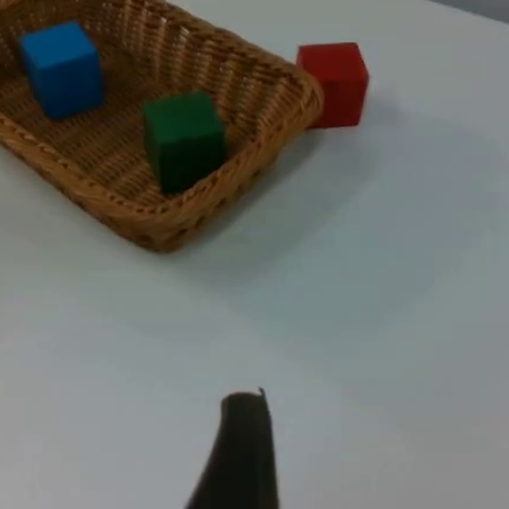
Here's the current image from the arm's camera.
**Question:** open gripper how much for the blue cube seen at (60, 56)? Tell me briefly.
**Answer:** It's about 5.8cm across.

